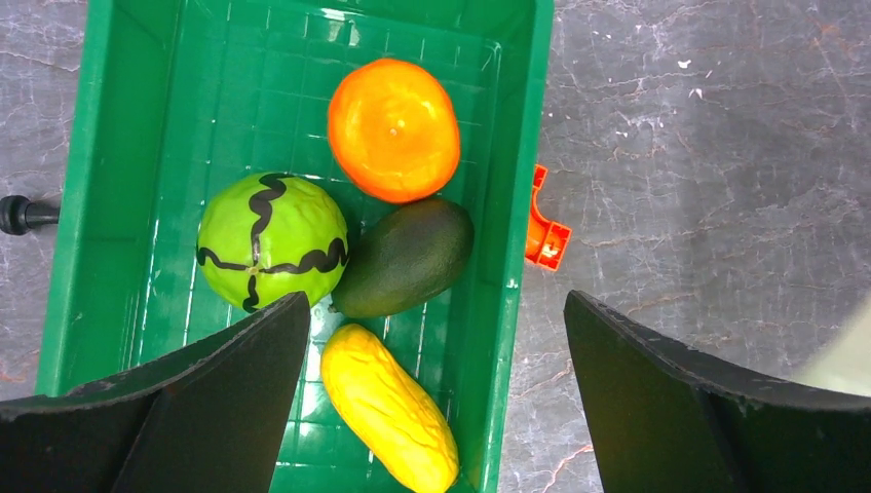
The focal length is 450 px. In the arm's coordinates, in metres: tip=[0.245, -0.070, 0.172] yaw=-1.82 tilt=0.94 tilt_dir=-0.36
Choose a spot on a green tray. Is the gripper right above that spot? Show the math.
Green tray: at (123, 154)
Where the gripper would land: (412, 289)
Gap right in the image ≈ -0.162 m
Gap up in the image ≈ 0.075 m
Image right, in the arm's axes = (cos(yaw), sin(yaw)) = (cos(-1.82), sin(-1.82)) = (-0.247, -0.969)
Image up, in the arm's axes = (-sin(yaw), cos(yaw)) = (0.969, -0.247)
Move = gap right * image right + gap up * image up = -0.162 * (-0.247, -0.969) + 0.075 * (0.969, -0.247) = (0.113, 0.138) m
New position = tip + move = (0.245, -0.070) + (0.113, 0.138) = (0.358, 0.068) m
Distance to move = sqrt(0.113^2 + 0.138^2) = 0.178 m
Lined up (within 0.02 m)? 0.178 >= 0.02, so no
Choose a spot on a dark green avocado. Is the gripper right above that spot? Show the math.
Dark green avocado: at (403, 257)
Where the gripper would land: (412, 289)
Gap right in the image ≈ -0.005 m
Gap up in the image ≈ 0.017 m
Image right, in the arm's axes = (cos(yaw), sin(yaw)) = (cos(-1.82), sin(-1.82)) = (-0.247, -0.969)
Image up, in the arm's axes = (-sin(yaw), cos(yaw)) = (0.969, -0.247)
Move = gap right * image right + gap up * image up = -0.005 * (-0.247, -0.969) + 0.017 * (0.969, -0.247) = (0.018, 0.001) m
New position = tip + move = (0.245, -0.070) + (0.018, 0.001) = (0.263, -0.069) m
Distance to move = sqrt(0.018^2 + 0.001^2) = 0.018 m
Lined up (within 0.02 m)? 0.018 < 0.02, so yes
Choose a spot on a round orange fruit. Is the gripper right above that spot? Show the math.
Round orange fruit: at (393, 127)
Where the gripper would land: (412, 289)
Gap right in the image ≈ -0.011 m
Gap up in the image ≈ 0.090 m
Image right, in the arm's axes = (cos(yaw), sin(yaw)) = (cos(-1.82), sin(-1.82)) = (-0.247, -0.969)
Image up, in the arm's axes = (-sin(yaw), cos(yaw)) = (0.969, -0.247)
Move = gap right * image right + gap up * image up = -0.011 * (-0.247, -0.969) + 0.090 * (0.969, -0.247) = (0.090, -0.012) m
New position = tip + move = (0.245, -0.070) + (0.090, -0.012) = (0.335, -0.082) m
Distance to move = sqrt(0.090^2 + (-0.012)^2) = 0.091 m
Lined up (within 0.02 m)? 0.091 >= 0.02, so no
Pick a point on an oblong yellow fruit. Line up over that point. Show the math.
Oblong yellow fruit: at (387, 409)
Where the gripper would land: (412, 289)
Gap right in the image ≈ -0.014 m
Gap up in the image ≈ -0.071 m
Image right, in the arm's axes = (cos(yaw), sin(yaw)) = (cos(-1.82), sin(-1.82)) = (-0.247, -0.969)
Image up, in the arm's axes = (-sin(yaw), cos(yaw)) = (0.969, -0.247)
Move = gap right * image right + gap up * image up = -0.014 * (-0.247, -0.969) + (-0.071) * (0.969, -0.247) = (-0.065, 0.031) m
New position = tip + move = (0.245, -0.070) + (-0.065, 0.031) = (0.180, -0.039) m
Distance to move = sqrt((-0.065)^2 + 0.031^2) = 0.072 m
Already lined up (within 0.02 m)? 0.072 >= 0.02, so no
